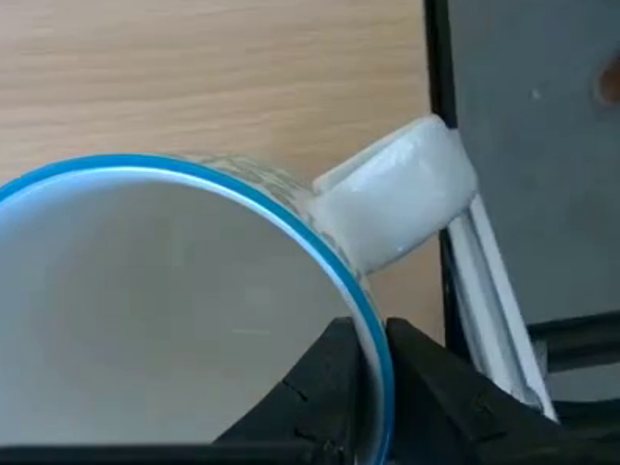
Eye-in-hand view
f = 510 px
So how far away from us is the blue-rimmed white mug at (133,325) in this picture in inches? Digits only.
5.0

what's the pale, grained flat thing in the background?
It's a light wooden surface, probably a tabletop.

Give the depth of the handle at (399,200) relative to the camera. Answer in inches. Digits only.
4.0

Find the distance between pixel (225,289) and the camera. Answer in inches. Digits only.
5.2

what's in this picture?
A close-up from above of a white mug with a blue rim, with dark gripper fingers at its edge and a light wooden surface behind it.

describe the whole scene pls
A white mug with a blue rim fills the lower left, seen from above, with its handle pointing to the upper right. Black gripper fingers are on either side of the rim near the bottom. Behind it is a light wood surface, with a dark edge, a pale rod-like piece and a grey area on the right.

